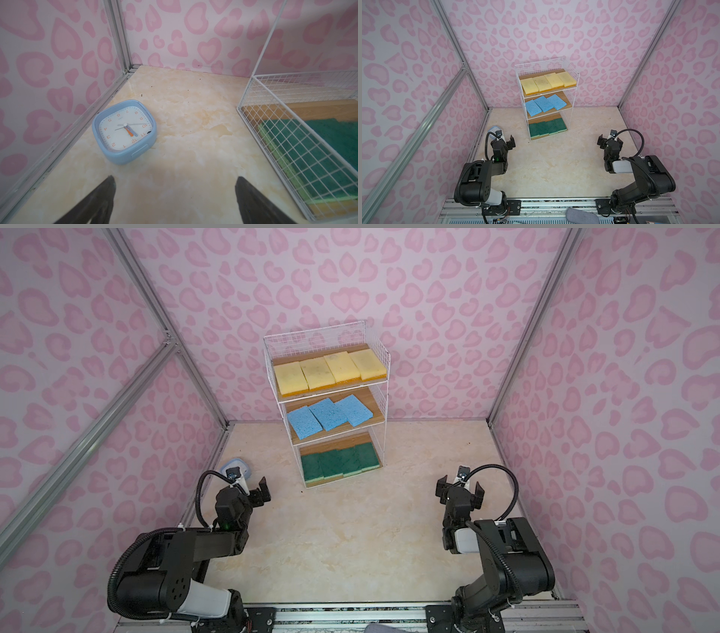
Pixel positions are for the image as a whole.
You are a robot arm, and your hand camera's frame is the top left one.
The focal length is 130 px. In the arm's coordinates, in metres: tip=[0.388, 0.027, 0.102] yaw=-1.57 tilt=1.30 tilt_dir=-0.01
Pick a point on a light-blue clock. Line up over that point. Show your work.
Light-blue clock: at (124, 131)
Going straight down, the gripper lands at: (173, 212)
Error right in the picture ≈ -0.080 m
Error up in the picture ≈ 0.090 m
Picture right, in the arm's axes = (cos(yaw), sin(yaw)) = (cos(-1.57), sin(-1.57)) = (0.001, -1.000)
Picture up, in the arm's axes = (-sin(yaw), cos(yaw)) = (1.000, 0.001)
Move = error right × picture right + error up × picture up = -0.080 × (0.001, -1.000) + 0.090 × (1.000, 0.001) = (0.090, 0.080) m
Target = tip + move = (0.388, 0.027) + (0.090, 0.080) = (0.478, 0.107) m
Length of the move = √(0.090² + 0.080²) = 0.120 m
Lined up to begin with (within 0.02 m)? 0.120 ≥ 0.02, so no
